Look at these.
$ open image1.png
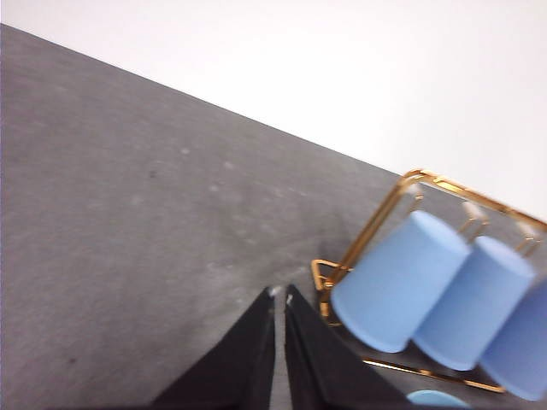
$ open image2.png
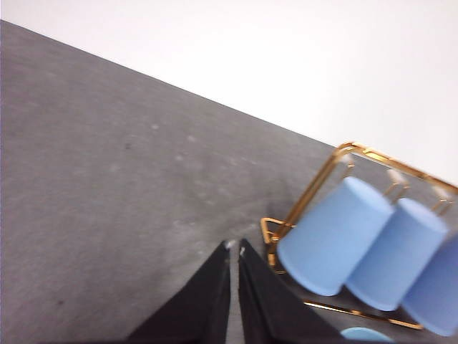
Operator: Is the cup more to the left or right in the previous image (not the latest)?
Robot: right
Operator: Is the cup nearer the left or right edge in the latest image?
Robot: right
